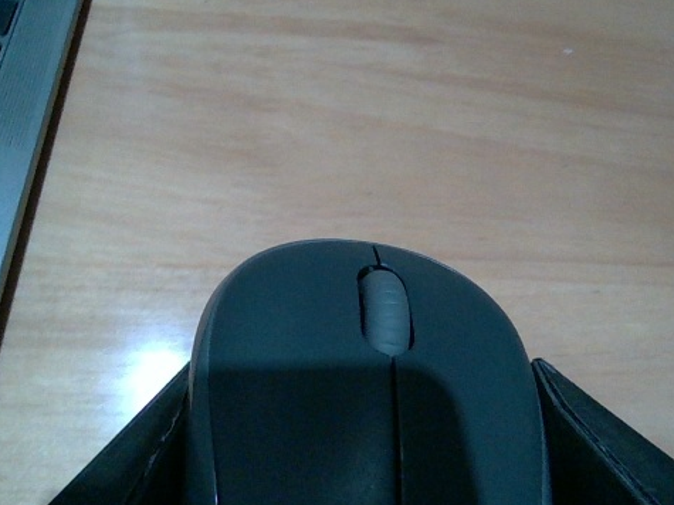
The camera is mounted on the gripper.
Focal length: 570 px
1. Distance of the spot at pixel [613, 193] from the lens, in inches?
7.2
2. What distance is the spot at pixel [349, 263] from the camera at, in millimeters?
98
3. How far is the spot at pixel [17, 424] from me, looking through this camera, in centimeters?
10.7
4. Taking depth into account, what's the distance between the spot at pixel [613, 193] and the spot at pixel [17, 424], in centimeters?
17.6
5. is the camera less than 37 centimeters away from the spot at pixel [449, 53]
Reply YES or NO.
YES
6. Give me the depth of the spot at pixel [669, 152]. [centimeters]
19.9
